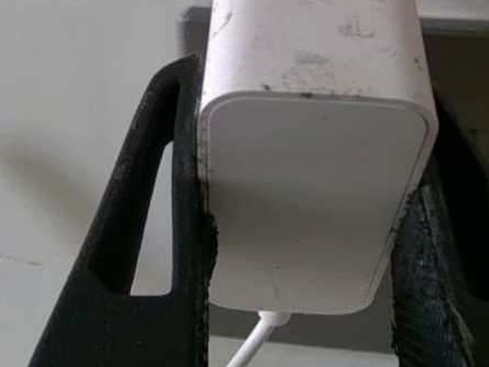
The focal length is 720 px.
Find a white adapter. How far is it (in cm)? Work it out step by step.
Pixel: (319, 123)
Edges: (202, 94), (433, 105)
Size in the image = √((433 − 202)² + (105 − 94)²) = 231 px
Actual size ≈ 2.8 cm
Distance = focal length × actual size / size in the image = 720 × 2.8 / 231 = 8.7 cm
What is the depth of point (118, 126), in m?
0.163
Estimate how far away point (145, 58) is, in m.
0.153
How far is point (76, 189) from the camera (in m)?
0.173
